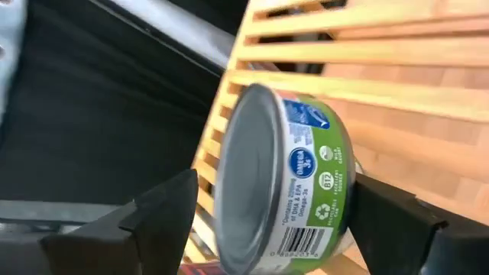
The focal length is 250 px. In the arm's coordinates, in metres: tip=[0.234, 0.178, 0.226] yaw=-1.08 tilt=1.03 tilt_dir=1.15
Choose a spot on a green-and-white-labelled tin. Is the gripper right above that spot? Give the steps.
Green-and-white-labelled tin: pixel (279, 179)
Spot straight below the gripper: (340, 199)
Gap right in the picture ≈ 0.017 m (measured parallel to the ground, though from here the point appears left of the landing spot)
Gap up in the picture ≈ -0.004 m
Picture right, in the arm's axes = (cos(yaw), sin(yaw)) = (cos(-1.08), sin(-1.08)) = (0.471, -0.882)
Picture up, in the arm's axes = (-sin(yaw), cos(yaw)) = (0.882, 0.471)
Move = gap right · picture right + gap up · picture up = 0.017 · (0.471, -0.882) + (-0.004) · (0.882, 0.471) = (0.004, -0.017) m
Goal = tip + move = (0.234, 0.178) + (0.004, -0.017) = (0.238, 0.161) m
Length of the move = √(0.004² + (-0.017)²) = 0.017 m
Lined up (within 0.02 m)? 0.017 < 0.02, so yes
